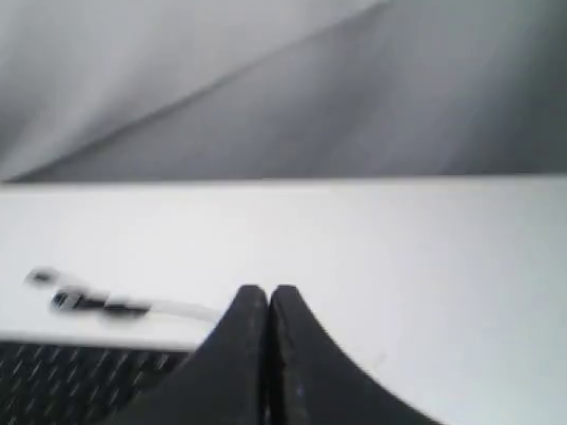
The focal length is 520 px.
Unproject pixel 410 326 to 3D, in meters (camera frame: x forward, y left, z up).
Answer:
(0.502, -0.120, -0.108)

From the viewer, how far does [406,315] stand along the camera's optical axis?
0.513 meters

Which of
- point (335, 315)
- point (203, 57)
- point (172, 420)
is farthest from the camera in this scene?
point (203, 57)

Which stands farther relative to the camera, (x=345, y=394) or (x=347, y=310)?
(x=347, y=310)

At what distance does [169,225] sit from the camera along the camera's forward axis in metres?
0.676

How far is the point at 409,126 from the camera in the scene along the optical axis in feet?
2.939

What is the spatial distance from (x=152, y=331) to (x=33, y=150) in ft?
2.080

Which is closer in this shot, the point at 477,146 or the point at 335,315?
the point at 335,315

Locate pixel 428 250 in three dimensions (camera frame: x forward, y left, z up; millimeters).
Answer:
(589, -161, -42)

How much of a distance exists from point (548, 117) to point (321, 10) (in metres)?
0.407

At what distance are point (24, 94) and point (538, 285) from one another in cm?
86.1

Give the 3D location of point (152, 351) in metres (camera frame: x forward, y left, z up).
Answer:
(0.474, 0.120, -0.127)

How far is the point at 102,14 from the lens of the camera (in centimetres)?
81.7

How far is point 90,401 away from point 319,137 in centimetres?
61.5

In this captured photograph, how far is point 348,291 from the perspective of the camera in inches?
21.54

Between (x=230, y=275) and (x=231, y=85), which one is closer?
(x=230, y=275)

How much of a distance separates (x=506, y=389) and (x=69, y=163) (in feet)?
2.835

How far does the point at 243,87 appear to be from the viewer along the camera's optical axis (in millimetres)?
877

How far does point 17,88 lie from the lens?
0.911 meters

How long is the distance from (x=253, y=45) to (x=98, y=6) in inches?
9.90

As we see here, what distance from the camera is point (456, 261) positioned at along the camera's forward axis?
57.0 cm

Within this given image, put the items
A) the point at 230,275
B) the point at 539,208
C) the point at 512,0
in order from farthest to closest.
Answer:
1. the point at 512,0
2. the point at 539,208
3. the point at 230,275

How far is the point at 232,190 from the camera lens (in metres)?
0.731
